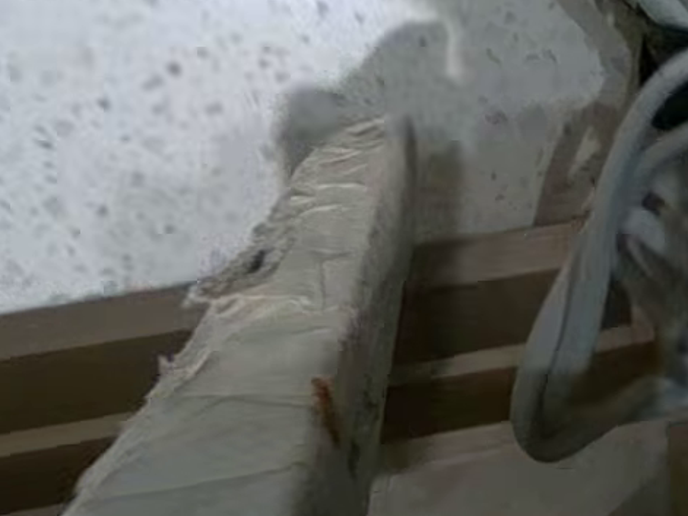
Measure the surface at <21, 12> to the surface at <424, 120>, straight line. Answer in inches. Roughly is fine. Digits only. 3
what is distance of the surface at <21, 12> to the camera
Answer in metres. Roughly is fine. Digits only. 0.19
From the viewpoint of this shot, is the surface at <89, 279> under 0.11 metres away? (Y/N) N
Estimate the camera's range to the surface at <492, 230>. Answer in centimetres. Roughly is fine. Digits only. 21
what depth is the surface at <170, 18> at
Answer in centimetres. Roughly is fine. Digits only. 19
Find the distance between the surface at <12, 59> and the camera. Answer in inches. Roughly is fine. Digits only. 7
